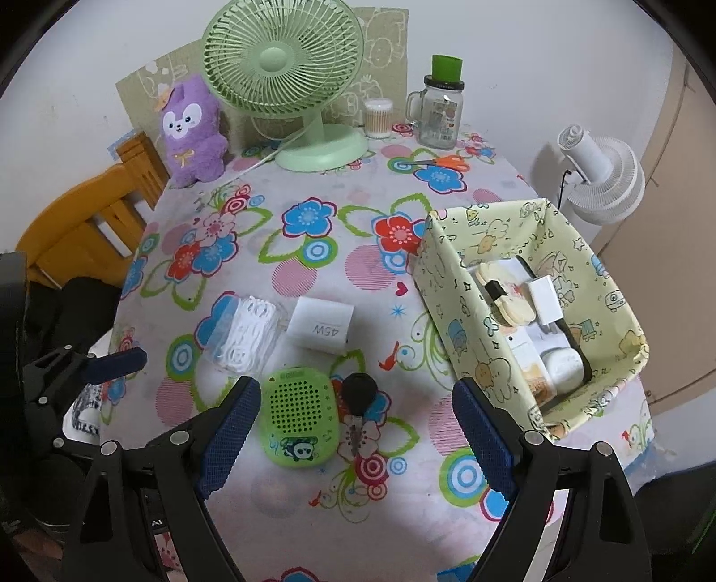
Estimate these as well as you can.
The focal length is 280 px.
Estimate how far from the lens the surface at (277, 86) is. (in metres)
0.257 metres
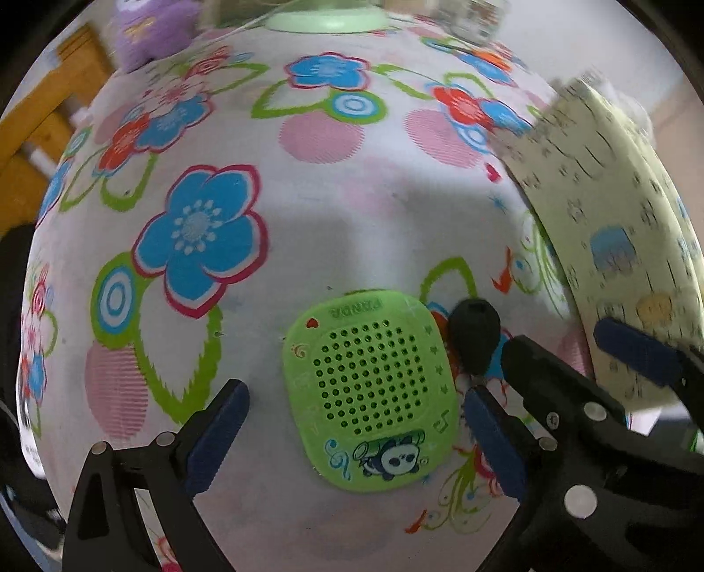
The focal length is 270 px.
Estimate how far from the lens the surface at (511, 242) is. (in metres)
0.147 metres
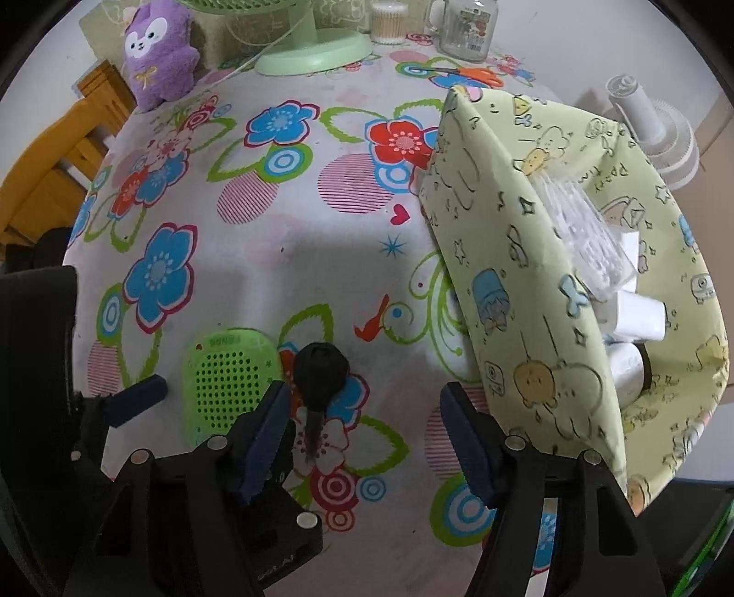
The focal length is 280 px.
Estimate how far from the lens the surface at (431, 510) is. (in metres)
0.136 metres
